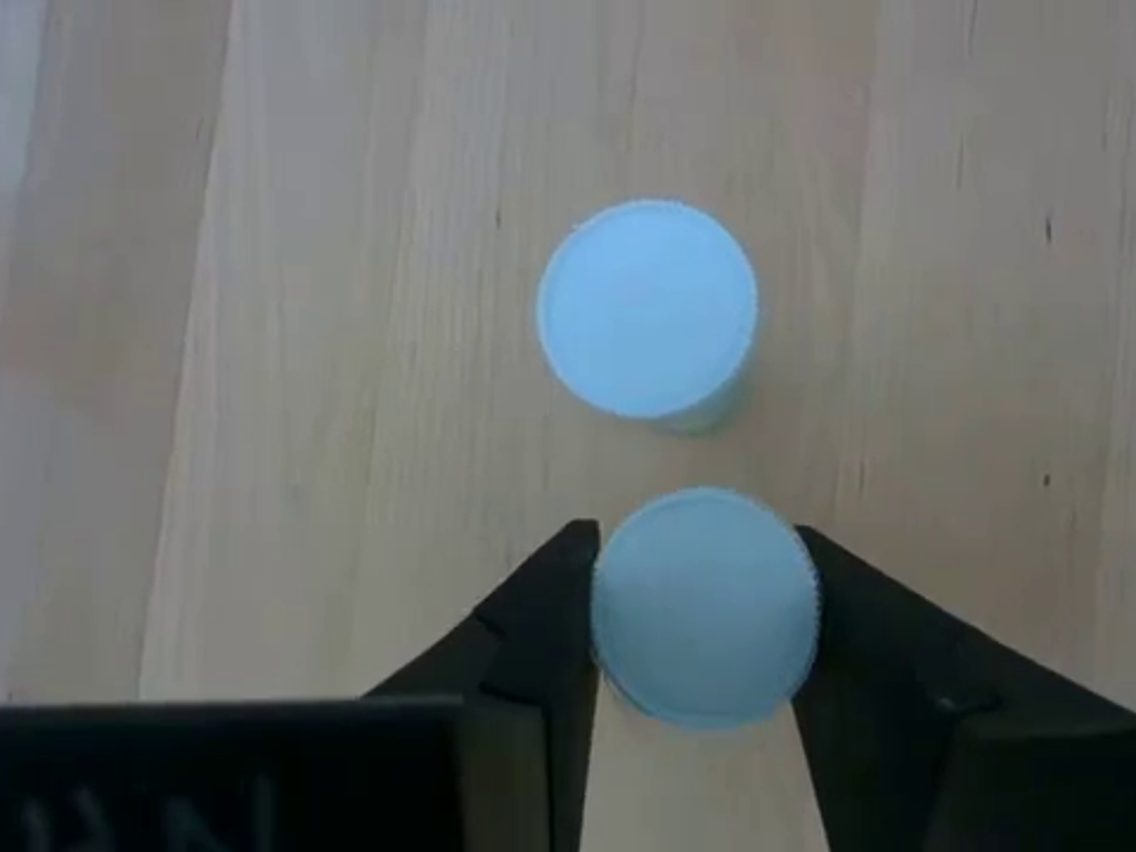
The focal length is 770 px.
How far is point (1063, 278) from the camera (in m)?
0.142
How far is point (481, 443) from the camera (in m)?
0.158
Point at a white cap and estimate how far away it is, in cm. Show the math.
Pixel: (647, 287)
Endpoints: (625, 417), (668, 201)
Apparent size = √((668 - 625)² + (417 - 201)²) = 220 px
Actual size ≈ 2.6 cm
Distance from the camera = focal length · actual size / apparent size = 770 · 2.6 / 220 = 9.1 cm
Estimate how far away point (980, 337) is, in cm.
14.4
